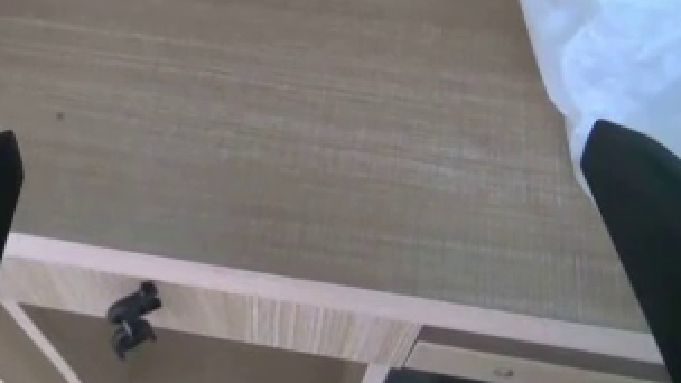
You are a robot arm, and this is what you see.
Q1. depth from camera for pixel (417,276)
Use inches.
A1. Maybe 14 in.

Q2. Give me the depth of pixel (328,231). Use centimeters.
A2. Looks like 36 cm.

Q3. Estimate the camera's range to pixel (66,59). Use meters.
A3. Depth: 0.40 m.

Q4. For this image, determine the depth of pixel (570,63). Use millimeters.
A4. Roughly 340 mm from the viewpoint.

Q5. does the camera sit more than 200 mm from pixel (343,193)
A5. Yes.

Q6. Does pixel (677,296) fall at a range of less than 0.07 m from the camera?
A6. No.

